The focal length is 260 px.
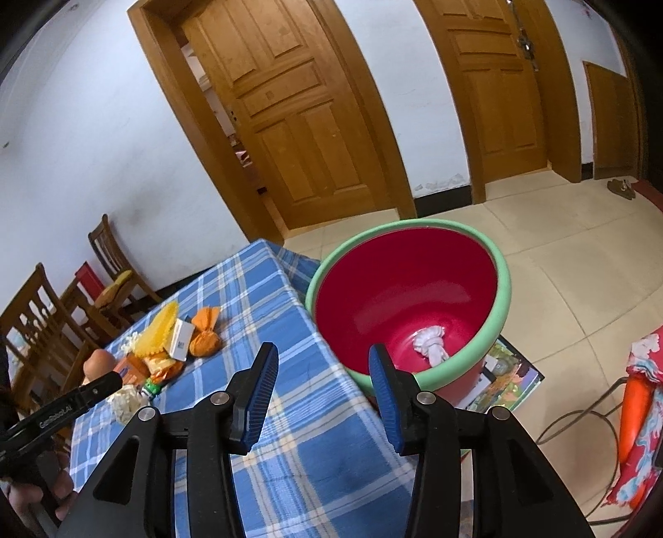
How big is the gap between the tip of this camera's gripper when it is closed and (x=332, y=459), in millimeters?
91

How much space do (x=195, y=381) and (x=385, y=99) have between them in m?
1.263

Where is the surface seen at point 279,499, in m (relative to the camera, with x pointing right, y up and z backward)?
(-0.034, -0.158, -0.134)

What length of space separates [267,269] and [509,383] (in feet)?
1.532

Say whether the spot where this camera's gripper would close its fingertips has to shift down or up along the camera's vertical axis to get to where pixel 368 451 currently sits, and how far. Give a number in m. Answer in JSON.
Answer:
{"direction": "down", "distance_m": 0.079}

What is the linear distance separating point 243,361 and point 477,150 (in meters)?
1.418

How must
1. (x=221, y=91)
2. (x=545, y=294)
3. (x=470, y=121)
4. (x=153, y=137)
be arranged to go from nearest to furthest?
1. (x=545, y=294)
2. (x=470, y=121)
3. (x=153, y=137)
4. (x=221, y=91)

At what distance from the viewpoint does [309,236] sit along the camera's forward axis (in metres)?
1.679

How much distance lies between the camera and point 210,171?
3.968 ft

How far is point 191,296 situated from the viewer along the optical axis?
43.3 cm

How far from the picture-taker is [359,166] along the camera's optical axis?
1401 millimetres

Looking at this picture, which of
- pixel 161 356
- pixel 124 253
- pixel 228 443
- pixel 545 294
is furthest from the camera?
pixel 124 253

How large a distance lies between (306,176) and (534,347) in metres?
1.515

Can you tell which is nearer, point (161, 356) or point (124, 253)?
point (161, 356)

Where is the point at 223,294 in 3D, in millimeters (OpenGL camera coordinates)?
(-165, -18, -390)

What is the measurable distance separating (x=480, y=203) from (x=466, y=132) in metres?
0.433

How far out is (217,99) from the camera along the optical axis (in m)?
1.264

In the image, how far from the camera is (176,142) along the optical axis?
42.65 inches

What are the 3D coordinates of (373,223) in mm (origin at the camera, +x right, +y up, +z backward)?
(287, 355, -1487)

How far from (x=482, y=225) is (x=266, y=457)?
52.10 inches

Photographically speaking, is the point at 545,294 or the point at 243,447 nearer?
the point at 243,447

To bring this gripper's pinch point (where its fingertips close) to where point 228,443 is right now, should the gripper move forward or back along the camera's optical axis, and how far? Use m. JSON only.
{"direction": "back", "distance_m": 0.066}

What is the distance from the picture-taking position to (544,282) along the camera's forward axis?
2.369 ft

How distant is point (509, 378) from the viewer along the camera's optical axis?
35.0cm

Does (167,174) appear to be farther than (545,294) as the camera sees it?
Yes

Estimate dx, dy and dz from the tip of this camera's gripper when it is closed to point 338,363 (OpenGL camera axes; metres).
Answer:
(0.010, -0.034, -0.087)

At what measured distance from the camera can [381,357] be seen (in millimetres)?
104
